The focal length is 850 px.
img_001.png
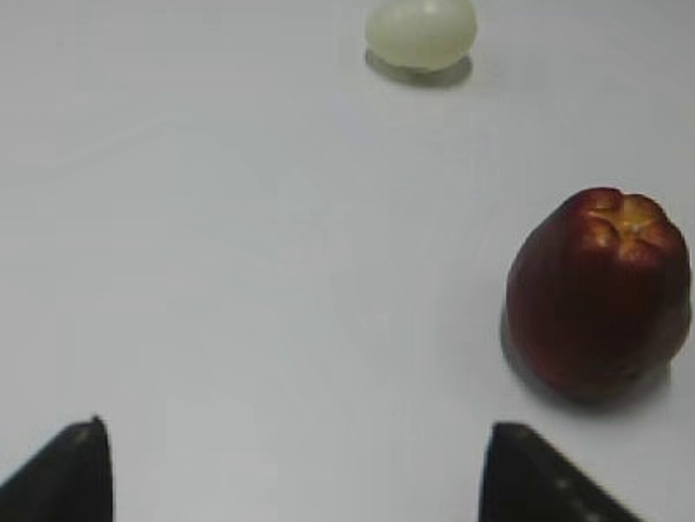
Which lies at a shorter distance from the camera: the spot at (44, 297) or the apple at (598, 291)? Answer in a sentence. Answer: Of the spot at (44, 297) and the apple at (598, 291), the one in front from the camera's view is the apple at (598, 291).
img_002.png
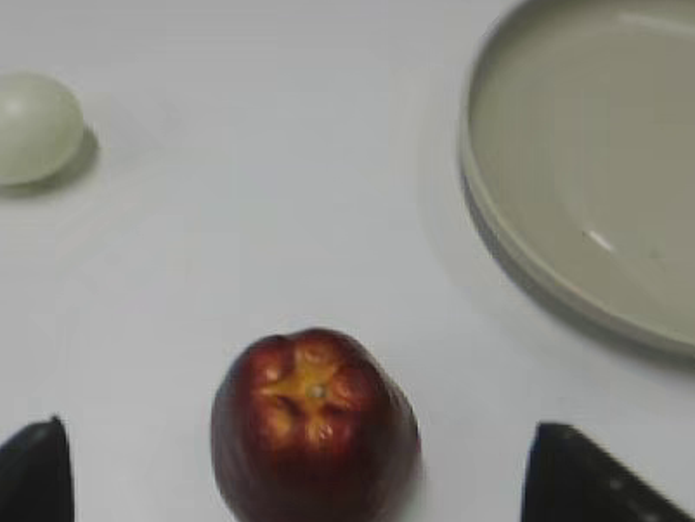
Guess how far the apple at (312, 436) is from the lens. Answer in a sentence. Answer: From the lens, the apple at (312, 436) is about 24.7 centimeters away.
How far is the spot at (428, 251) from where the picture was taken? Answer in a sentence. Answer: The spot at (428, 251) sits 35.5 centimeters from the camera.
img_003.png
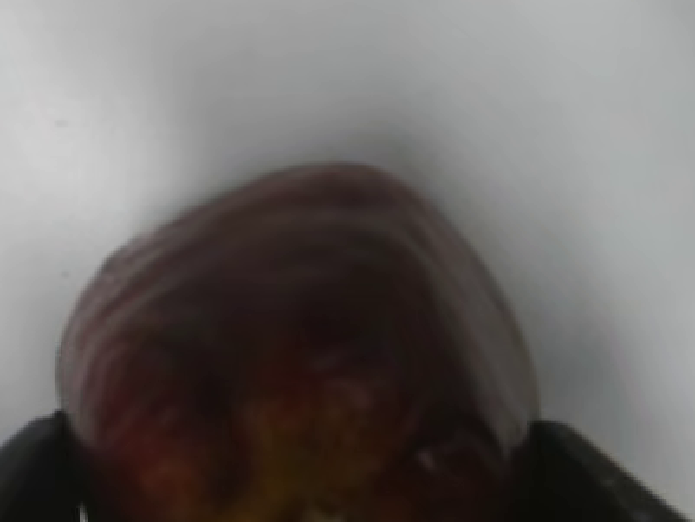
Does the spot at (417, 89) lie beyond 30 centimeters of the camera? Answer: no
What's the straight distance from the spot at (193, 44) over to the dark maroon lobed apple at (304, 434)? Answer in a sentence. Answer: The vector from the spot at (193, 44) to the dark maroon lobed apple at (304, 434) has a length of 8.1 centimeters.
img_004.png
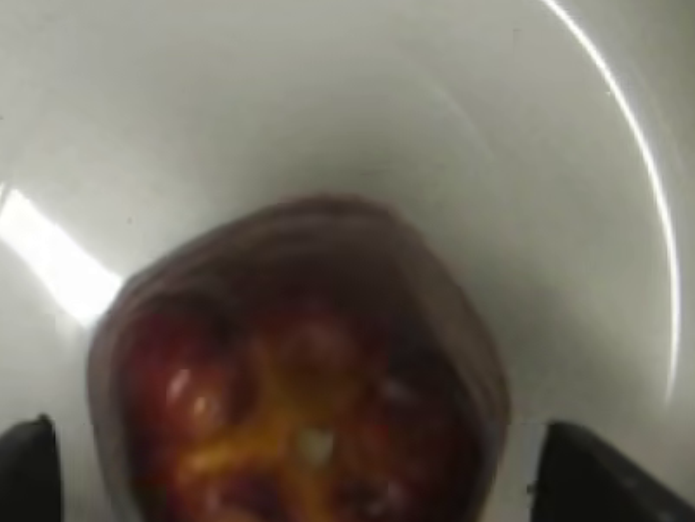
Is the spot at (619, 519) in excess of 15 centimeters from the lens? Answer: no
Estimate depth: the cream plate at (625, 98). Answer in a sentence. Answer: Measured from the camera, the cream plate at (625, 98) is 19.4 centimeters away.
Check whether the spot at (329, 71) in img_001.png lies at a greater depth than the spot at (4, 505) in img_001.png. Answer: yes
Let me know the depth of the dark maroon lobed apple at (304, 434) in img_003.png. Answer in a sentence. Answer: The distance from the camera to the dark maroon lobed apple at (304, 434) in img_003.png is 9.1 centimeters.
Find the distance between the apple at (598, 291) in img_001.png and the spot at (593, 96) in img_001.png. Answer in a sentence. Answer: Between the apple at (598, 291) in img_001.png and the spot at (593, 96) in img_001.png, the distance is 20.1 centimeters.
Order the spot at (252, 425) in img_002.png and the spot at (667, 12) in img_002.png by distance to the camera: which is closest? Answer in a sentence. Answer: Checking the spot at (252, 425) in img_002.png against the spot at (667, 12) in img_002.png, the one with less depth is the spot at (252, 425) in img_002.png.
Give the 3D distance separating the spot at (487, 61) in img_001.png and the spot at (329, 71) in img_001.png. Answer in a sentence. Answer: Taking depth into account, the spot at (487, 61) in img_001.png and the spot at (329, 71) in img_001.png are 9.4 centimeters apart.
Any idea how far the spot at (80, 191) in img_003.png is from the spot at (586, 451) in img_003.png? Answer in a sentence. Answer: distance from the spot at (80, 191) in img_003.png to the spot at (586, 451) in img_003.png is roughly 9.4 centimeters
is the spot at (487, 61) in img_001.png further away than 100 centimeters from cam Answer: no
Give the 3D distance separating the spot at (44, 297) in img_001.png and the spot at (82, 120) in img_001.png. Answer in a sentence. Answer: The spot at (44, 297) in img_001.png and the spot at (82, 120) in img_001.png sit about 11.7 centimeters from each other.
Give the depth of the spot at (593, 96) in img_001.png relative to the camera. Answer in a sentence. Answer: The z-distance from the camera to the spot at (593, 96) in img_001.png is 49.6 centimeters.
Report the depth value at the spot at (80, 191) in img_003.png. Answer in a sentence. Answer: The spot at (80, 191) in img_003.png is at a depth of 14.8 centimeters.
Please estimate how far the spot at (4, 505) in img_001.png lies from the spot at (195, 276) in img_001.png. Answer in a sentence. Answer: The real-world distance between the spot at (4, 505) in img_001.png and the spot at (195, 276) in img_001.png is approximately 30.8 centimeters.
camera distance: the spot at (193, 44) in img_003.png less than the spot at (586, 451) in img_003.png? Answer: no
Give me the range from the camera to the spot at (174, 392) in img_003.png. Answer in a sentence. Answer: From where the picture was taken, the spot at (174, 392) in img_003.png is about 9.4 centimeters away.
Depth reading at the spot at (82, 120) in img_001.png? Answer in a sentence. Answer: From where the picture was taken, the spot at (82, 120) in img_001.png is about 45.2 centimeters away.
